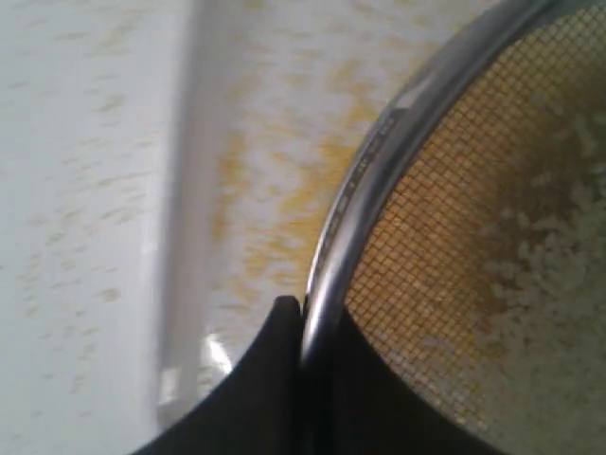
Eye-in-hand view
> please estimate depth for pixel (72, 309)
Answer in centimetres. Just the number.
17.4
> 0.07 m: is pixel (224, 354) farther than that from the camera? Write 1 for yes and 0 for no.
1
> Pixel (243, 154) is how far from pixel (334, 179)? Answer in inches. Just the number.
1.3
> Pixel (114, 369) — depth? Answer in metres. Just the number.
0.177
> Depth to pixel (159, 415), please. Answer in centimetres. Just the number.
17.2
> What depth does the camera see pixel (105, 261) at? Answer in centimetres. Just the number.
17.1
